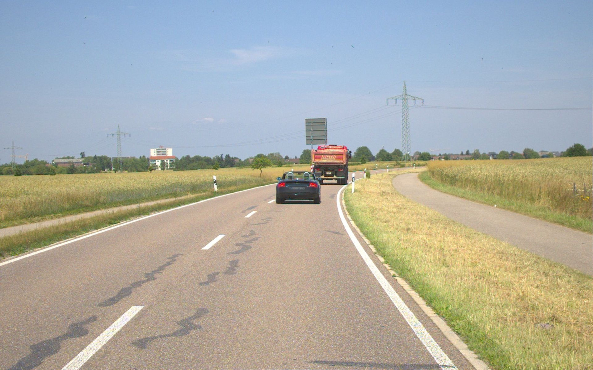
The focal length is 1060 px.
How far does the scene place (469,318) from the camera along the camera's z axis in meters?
10.3

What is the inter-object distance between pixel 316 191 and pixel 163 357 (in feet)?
106

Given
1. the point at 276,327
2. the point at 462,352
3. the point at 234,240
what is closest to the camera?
the point at 462,352

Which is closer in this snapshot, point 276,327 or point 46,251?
point 276,327

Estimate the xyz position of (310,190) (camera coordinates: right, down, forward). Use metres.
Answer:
(0.62, 0.35, 40.72)

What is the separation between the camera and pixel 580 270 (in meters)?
17.6

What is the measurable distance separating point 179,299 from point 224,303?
607 millimetres

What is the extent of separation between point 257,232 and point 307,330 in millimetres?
14445

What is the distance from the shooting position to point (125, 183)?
69.1 m

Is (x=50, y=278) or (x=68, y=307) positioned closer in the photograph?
(x=68, y=307)

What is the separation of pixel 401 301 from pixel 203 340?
11.4ft

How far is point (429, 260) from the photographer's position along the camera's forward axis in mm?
16166

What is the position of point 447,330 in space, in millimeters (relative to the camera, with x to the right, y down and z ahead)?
(1452, 1410, 10066)

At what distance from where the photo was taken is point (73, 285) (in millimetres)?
13386

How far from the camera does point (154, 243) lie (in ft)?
67.7

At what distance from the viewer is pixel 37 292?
12.7 meters

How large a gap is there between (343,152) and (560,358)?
7015cm

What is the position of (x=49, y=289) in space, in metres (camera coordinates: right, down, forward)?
(-2.99, 1.32, 12.91)

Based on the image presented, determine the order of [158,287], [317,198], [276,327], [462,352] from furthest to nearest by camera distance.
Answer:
[317,198], [158,287], [276,327], [462,352]

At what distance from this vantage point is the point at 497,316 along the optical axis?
33.7ft

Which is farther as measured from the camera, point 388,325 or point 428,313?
point 428,313

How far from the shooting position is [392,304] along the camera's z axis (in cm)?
1188

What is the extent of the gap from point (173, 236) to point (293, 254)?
5.07 metres
